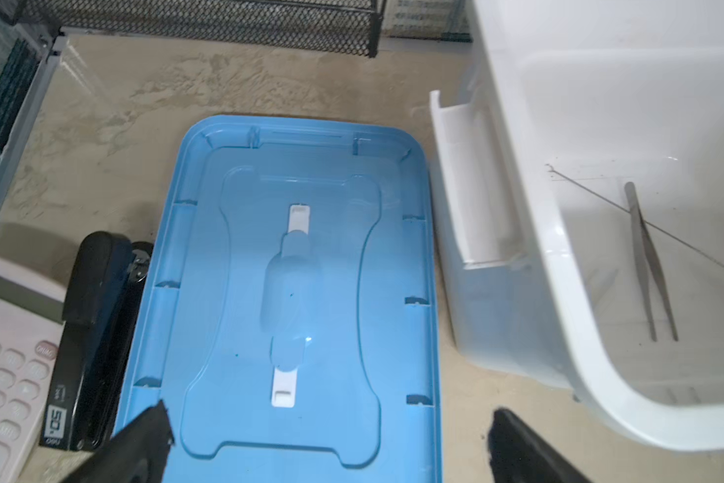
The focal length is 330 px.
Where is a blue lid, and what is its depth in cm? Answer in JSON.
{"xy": [286, 357], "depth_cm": 27.6}
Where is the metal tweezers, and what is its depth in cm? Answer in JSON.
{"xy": [644, 250], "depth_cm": 31.6}
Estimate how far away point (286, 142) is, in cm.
34.5
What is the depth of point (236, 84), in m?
0.376
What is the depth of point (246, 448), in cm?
25.4
